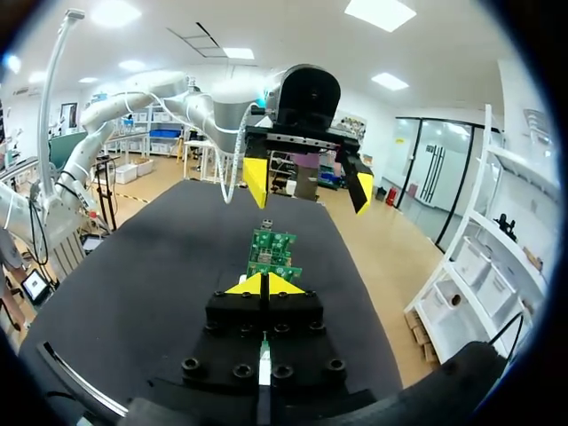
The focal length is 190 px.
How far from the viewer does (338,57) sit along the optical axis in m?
2.659

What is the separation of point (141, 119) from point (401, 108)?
7.221 m

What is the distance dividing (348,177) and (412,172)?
15.925ft

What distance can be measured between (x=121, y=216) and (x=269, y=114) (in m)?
2.229

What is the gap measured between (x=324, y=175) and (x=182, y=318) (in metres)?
4.068

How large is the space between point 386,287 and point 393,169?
3980 mm

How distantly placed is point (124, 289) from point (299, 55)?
445.3 cm

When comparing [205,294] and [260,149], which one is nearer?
[260,149]

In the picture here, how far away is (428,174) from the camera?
3.059 m

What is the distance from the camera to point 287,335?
0.061 meters

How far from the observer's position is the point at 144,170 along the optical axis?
2871mm

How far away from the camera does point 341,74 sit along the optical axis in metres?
3.361

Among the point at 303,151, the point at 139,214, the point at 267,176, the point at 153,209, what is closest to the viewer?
the point at 267,176

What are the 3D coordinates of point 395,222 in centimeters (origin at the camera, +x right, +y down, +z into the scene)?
(230.2, 29.2, 294.0)

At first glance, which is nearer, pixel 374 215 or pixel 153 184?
pixel 153 184

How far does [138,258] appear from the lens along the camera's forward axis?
33.4cm

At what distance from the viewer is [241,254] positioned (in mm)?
447

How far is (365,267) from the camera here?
165.3cm

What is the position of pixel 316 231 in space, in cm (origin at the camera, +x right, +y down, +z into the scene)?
(15.2, 8.4, 62.3)

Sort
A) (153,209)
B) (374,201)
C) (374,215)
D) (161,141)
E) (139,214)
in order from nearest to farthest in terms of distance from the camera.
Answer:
(139,214) → (153,209) → (374,215) → (374,201) → (161,141)

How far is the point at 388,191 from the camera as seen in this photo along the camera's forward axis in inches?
170.09

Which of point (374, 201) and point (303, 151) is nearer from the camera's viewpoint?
point (303, 151)

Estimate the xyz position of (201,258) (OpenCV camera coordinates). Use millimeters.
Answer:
(-163, 120, 399)
